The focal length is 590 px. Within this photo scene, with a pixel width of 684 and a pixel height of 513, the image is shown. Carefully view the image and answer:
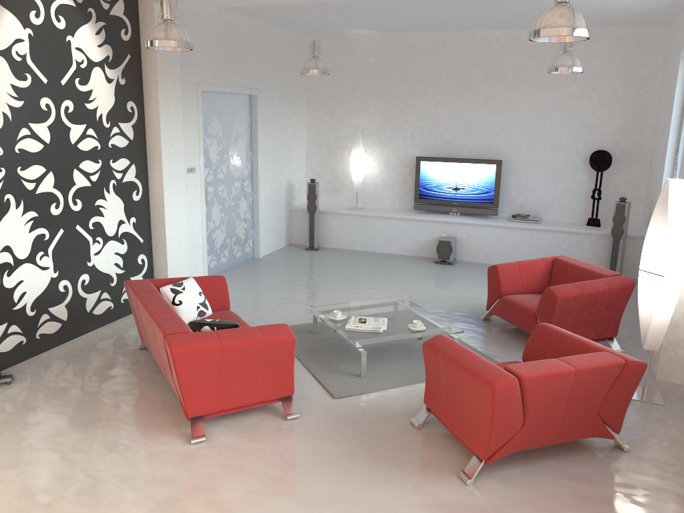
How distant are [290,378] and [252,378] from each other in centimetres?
31

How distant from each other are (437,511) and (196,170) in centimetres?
539

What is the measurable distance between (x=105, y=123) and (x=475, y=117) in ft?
18.8

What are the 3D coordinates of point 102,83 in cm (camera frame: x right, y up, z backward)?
(-237, 172, -587)

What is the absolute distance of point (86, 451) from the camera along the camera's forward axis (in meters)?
3.93

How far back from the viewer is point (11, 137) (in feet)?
16.3

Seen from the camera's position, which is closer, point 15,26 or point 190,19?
point 15,26

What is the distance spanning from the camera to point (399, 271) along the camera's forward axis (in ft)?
28.3

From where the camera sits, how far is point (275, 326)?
4.36 meters

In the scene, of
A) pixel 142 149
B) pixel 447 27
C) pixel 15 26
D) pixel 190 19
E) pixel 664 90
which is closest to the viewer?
pixel 15 26

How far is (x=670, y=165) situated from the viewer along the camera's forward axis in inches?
286

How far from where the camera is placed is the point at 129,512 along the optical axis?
3345 millimetres

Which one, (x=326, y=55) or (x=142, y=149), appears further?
(x=326, y=55)

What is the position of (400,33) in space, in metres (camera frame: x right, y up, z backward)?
(0.94, 3.58, -9.53)

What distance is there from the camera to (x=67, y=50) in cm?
543

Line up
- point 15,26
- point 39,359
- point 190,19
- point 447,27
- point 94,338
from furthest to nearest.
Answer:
1. point 447,27
2. point 190,19
3. point 94,338
4. point 39,359
5. point 15,26

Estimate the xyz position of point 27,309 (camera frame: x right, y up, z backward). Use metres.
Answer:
(-2.81, -0.48, -5.30)

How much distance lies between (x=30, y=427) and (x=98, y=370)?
98cm

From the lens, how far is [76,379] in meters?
4.99

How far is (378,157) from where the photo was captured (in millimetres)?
10099

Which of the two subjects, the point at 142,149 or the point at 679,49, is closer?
the point at 142,149

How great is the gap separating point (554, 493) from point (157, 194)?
5.02 metres

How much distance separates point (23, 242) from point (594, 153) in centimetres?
753
